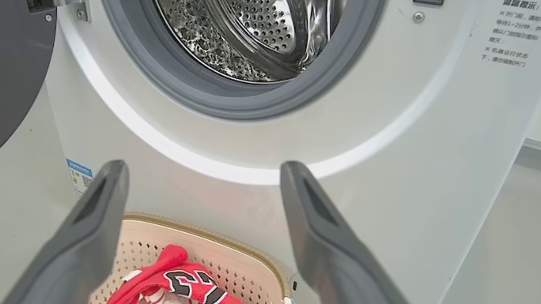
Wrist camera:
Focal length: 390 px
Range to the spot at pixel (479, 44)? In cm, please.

Maybe 31.6 cm.

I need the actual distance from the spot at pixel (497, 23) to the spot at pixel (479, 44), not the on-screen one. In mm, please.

They're about 17 mm apart.

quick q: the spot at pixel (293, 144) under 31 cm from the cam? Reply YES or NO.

NO

